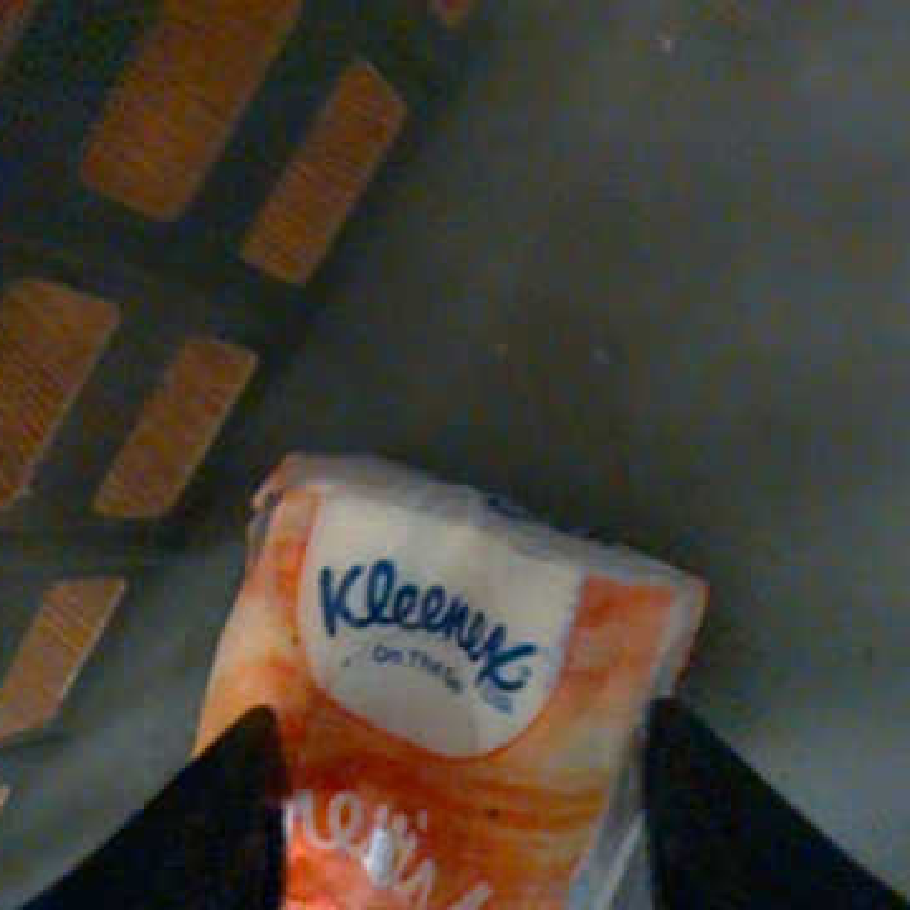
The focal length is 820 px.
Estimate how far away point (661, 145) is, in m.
0.108
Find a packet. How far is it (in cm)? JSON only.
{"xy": [458, 643], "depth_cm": 8.5}
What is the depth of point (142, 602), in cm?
11.8
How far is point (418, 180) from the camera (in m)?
0.114
